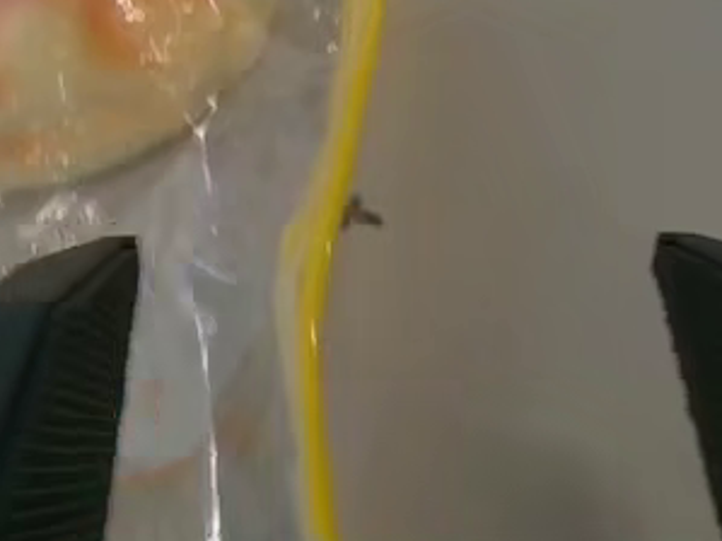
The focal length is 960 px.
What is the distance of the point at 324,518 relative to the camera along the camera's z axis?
4.85 inches

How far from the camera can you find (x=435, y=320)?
0.458 feet

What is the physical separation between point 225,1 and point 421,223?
6.1 cm

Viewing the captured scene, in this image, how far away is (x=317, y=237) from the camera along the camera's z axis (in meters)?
0.155

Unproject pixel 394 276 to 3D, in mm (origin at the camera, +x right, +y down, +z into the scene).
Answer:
(5, 1, 147)

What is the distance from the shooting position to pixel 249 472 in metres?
0.131

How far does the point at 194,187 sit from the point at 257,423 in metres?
0.050

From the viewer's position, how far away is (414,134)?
0.165m

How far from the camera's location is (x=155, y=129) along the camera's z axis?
0.171 meters

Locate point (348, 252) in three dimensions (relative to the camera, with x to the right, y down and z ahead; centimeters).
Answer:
(-0.2, -0.3, 15.2)

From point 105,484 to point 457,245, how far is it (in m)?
0.075

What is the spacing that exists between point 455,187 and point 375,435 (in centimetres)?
4.6

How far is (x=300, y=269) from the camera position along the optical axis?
0.496 feet

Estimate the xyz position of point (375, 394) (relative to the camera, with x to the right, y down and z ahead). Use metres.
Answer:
(0.002, 0.017, 0.134)

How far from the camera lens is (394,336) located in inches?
5.48

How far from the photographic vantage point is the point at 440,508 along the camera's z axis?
0.393ft

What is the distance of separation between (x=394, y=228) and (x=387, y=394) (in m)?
0.031
